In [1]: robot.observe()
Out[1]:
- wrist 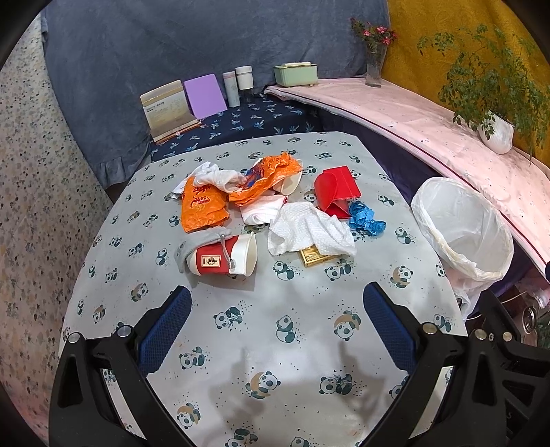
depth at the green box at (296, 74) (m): 0.806
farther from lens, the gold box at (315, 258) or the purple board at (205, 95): purple board
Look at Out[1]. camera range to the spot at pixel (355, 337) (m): 0.201
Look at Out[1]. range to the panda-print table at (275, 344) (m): 0.209
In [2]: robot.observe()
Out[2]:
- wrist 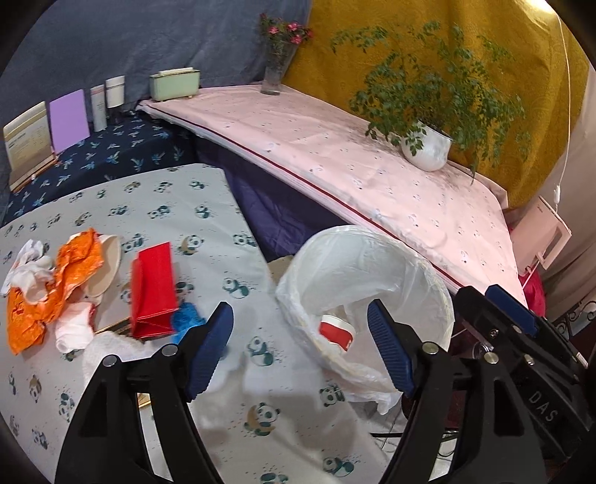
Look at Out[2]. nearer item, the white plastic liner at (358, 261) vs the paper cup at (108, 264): paper cup
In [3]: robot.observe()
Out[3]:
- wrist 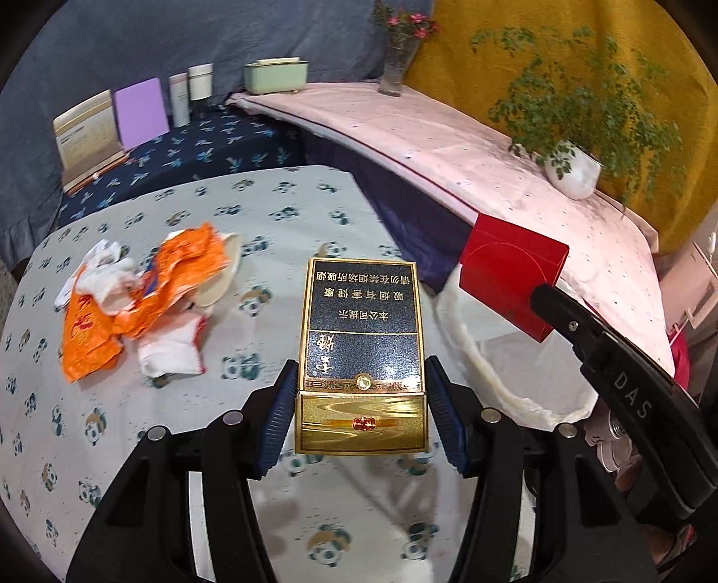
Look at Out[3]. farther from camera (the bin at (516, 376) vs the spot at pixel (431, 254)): spot at pixel (431, 254)
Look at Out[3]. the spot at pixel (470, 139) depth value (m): 0.628
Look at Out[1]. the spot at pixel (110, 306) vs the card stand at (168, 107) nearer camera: spot at pixel (110, 306)
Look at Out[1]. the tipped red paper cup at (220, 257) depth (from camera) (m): 0.239
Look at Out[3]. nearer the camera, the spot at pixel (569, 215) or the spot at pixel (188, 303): spot at pixel (188, 303)
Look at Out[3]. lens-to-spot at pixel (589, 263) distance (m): 0.353
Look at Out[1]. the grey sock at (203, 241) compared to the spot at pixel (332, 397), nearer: spot at pixel (332, 397)
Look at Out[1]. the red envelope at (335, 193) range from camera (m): 0.298
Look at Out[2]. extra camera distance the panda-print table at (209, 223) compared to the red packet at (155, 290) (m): 0.132
